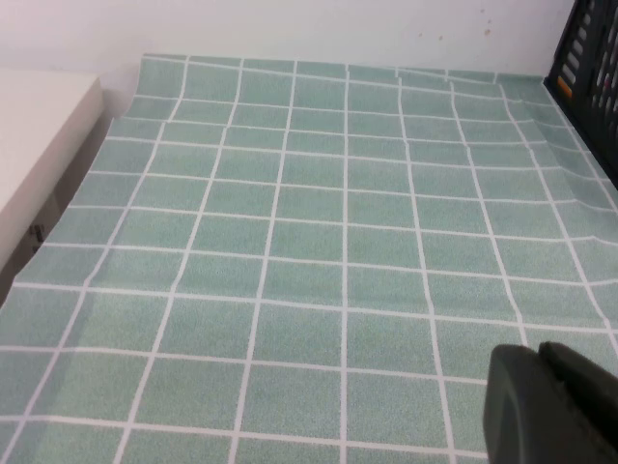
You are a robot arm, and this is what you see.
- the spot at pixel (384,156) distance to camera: 42.8cm
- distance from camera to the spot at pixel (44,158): 40.6cm
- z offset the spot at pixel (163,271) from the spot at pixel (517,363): 22.1cm
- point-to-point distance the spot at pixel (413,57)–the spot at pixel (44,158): 30.9cm
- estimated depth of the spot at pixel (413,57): 51.2cm
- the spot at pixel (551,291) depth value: 32.7cm
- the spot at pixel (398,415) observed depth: 26.2cm
